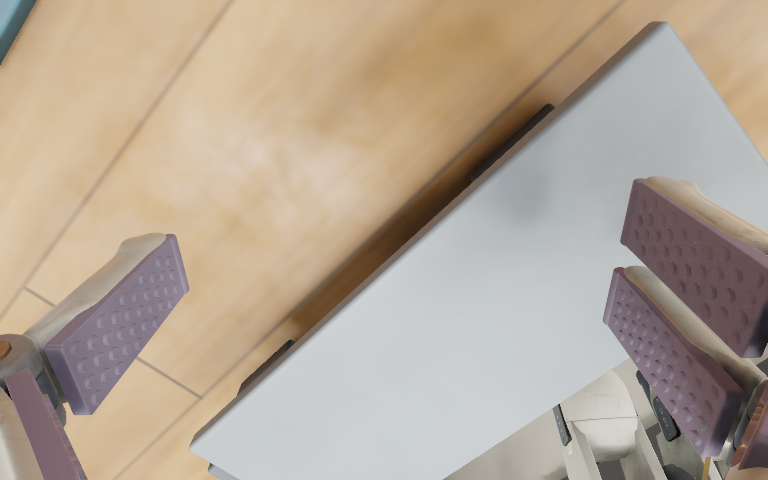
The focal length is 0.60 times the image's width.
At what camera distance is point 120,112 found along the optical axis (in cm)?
22.0

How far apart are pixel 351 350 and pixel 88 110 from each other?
0.168 meters

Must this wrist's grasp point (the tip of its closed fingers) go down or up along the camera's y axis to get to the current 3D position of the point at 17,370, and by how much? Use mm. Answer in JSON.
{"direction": "down", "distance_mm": 18}

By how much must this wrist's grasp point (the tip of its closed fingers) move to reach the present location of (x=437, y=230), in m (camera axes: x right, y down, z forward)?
(0.015, -0.008, 0.034)

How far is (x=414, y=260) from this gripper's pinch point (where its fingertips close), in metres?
0.040

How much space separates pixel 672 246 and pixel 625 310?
0.086 feet

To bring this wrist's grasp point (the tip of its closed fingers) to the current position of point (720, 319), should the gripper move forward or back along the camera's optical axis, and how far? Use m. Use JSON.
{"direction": "back", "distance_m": 0.042}

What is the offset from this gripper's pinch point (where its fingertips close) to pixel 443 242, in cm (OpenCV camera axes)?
(1.8, -0.4, 3.6)

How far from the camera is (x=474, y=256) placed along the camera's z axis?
0.555 ft

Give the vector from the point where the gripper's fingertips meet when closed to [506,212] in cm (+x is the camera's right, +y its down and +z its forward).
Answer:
(3.9, -1.4, 3.1)

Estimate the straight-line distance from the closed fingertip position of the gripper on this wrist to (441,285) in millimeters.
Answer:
49

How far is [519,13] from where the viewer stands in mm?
201

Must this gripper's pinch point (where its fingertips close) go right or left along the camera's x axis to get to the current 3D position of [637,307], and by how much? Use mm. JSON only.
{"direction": "right", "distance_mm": 61}

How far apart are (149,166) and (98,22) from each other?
65 mm

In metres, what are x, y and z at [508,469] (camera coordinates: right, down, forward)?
(0.338, 0.623, 1.266)

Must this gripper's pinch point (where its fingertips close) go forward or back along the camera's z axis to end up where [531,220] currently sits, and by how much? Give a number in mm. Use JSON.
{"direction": "forward", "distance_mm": 32}

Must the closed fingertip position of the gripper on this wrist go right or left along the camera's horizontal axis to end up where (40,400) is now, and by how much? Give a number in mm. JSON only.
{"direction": "left", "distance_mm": 58}

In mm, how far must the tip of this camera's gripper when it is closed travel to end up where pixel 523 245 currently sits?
59

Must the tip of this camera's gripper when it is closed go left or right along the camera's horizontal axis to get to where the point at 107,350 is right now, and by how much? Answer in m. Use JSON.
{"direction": "left", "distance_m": 0.062}

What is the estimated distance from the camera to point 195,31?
0.671 feet
